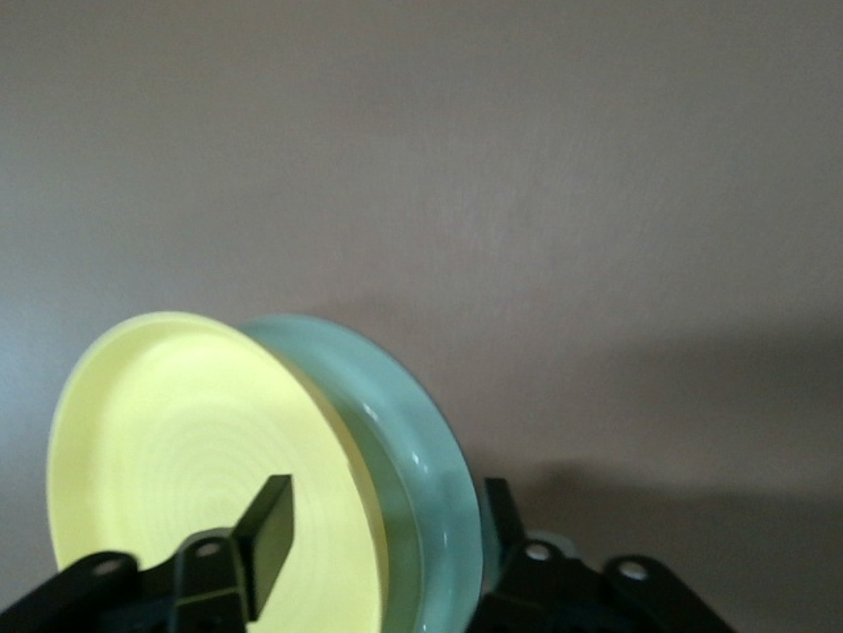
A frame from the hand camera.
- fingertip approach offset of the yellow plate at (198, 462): 73 millimeters
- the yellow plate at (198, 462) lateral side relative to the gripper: Left
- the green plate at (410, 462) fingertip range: 39 millimeters
